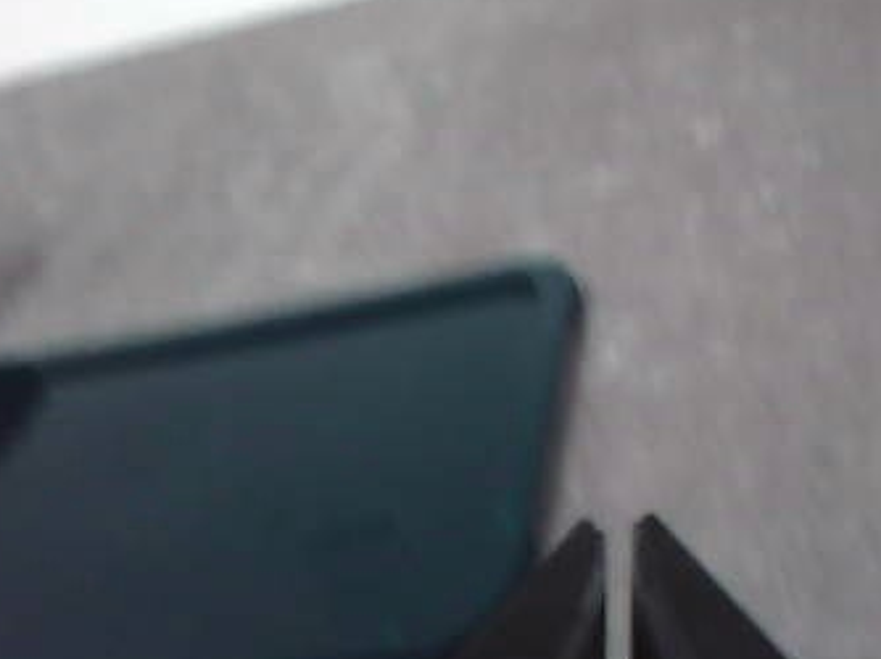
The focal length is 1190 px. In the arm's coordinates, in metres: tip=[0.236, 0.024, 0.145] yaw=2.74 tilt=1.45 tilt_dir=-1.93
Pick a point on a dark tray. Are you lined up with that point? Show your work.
Dark tray: at (196, 512)
Spot straight below the gripper: below the image
Offset right in the image ≈ -0.164 m
Offset up in the image ≈ 0.182 m
Image right, in the arm's axes = (cos(yaw), sin(yaw)) = (cos(2.74), sin(2.74)) = (-0.920, 0.391)
Image up, in the arm's axes = (-sin(yaw), cos(yaw)) = (-0.391, -0.920)
Move = offset right · image right + offset up · image up = -0.164 · (-0.920, 0.391) + 0.182 · (-0.391, -0.920) = (0.080, -0.232) m
Goal = tip + move = (0.236, 0.024) + (0.080, -0.232) = (0.316, -0.208) m
Distance to move = √(0.080² + (-0.232)²) = 0.245 m
Lined up (within 0.02 m)? 0.245 ≥ 0.02, so no
